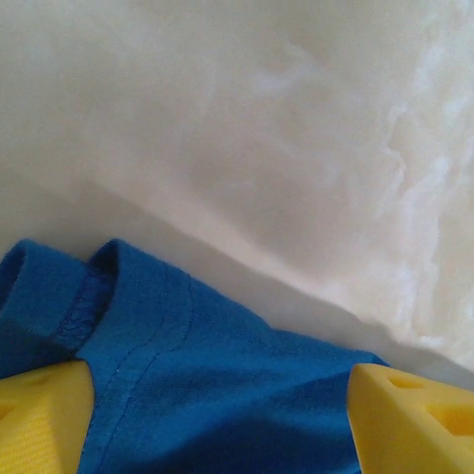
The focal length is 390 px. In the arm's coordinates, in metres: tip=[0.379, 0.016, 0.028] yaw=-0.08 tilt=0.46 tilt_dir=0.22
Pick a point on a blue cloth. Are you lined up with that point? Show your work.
Blue cloth: at (205, 390)
Going straight down, the gripper lands at: (207, 365)
Offset right in the image ≈ 0.001 m
Offset up in the image ≈ -0.010 m
Image right, in the arm's axes = (cos(yaw), sin(yaw)) = (cos(-0.08), sin(-0.08)) = (0.997, -0.080)
Image up, in the arm's axes = (-sin(yaw), cos(yaw)) = (0.080, 0.997)
Move = offset right * image right + offset up * image up = 0.001 * (0.997, -0.080) + (-0.010) * (0.080, 0.997) = (0.000, -0.010) m
Goal = tip + move = (0.379, 0.016) + (0.000, -0.010) = (0.379, 0.006) m
Length of the move = sqrt(0.000^2 + (-0.010)^2) = 0.010 m
Lined up (within 0.02 m)? 0.010 < 0.02, so yes
